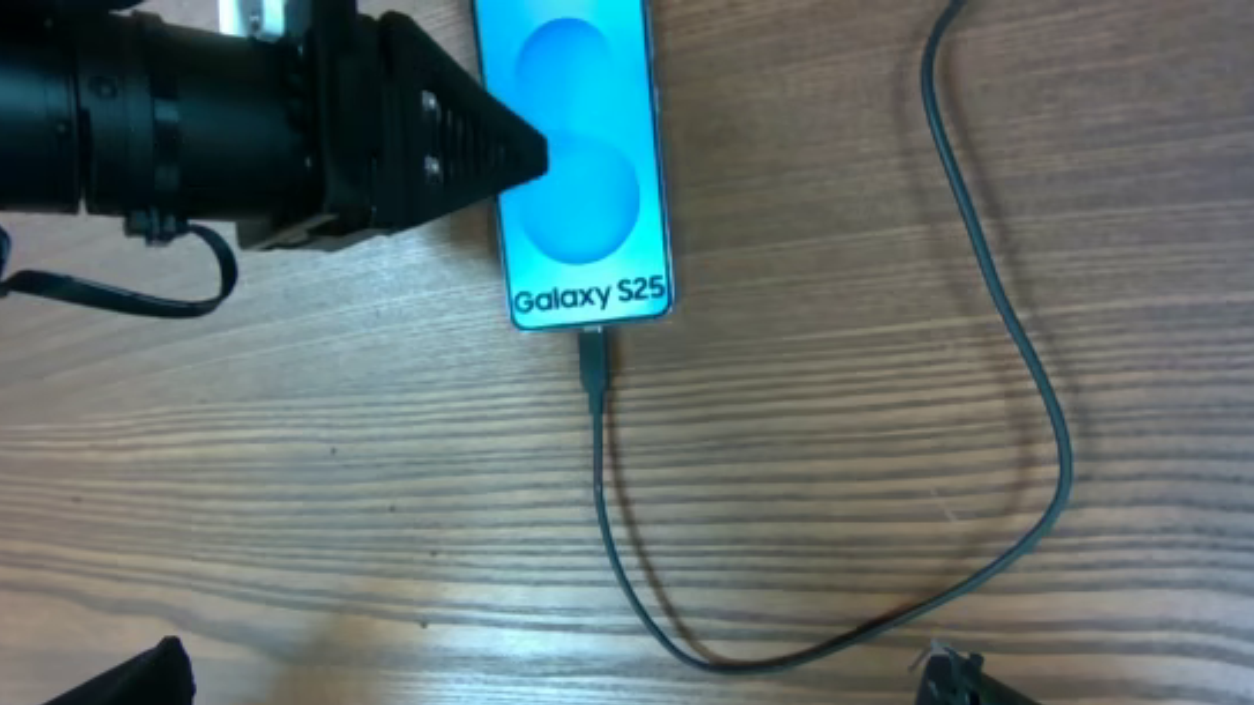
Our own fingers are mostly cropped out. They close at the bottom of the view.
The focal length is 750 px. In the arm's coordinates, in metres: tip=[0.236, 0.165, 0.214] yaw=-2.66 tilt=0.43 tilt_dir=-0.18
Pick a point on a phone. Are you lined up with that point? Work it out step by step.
Phone: at (564, 47)
Going straight down, the gripper lands at: (748, 414)
Gap right in the image ~ -0.078 m
Gap up in the image ~ 0.145 m
Image right, in the arm's axes = (cos(yaw), sin(yaw)) = (cos(-2.66), sin(-2.66)) = (-0.886, -0.463)
Image up, in the arm's axes = (-sin(yaw), cos(yaw)) = (0.463, -0.886)
Move = gap right * image right + gap up * image up = -0.078 * (-0.886, -0.463) + 0.145 * (0.463, -0.886) = (0.136, -0.092) m
New position = tip + move = (0.236, 0.165) + (0.136, -0.092) = (0.372, 0.073) m
Length of the move = sqrt(0.136**2 + (-0.092)**2) = 0.164 m
Lined up (within 0.02 m)? 0.164 >= 0.02, so no
